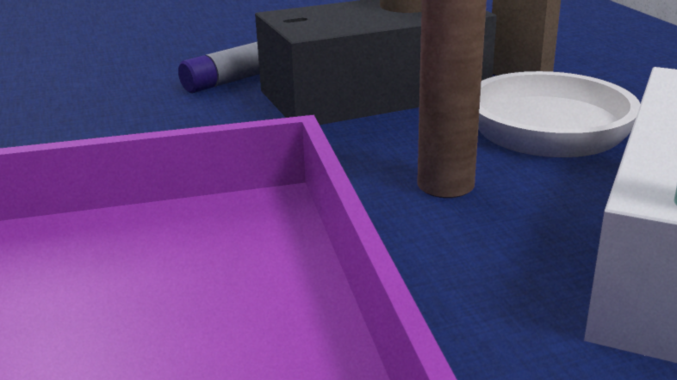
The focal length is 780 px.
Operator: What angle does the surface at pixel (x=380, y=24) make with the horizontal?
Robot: roughly 0°
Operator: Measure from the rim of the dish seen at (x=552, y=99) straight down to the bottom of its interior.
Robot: roughly 0.9 centimetres
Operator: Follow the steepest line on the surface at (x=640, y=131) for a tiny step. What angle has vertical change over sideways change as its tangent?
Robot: roughly 0°
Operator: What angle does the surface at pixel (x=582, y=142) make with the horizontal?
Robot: roughly 75°
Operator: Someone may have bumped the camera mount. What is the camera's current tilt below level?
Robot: roughly 28°
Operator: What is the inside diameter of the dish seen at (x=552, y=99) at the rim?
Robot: roughly 5.9 centimetres
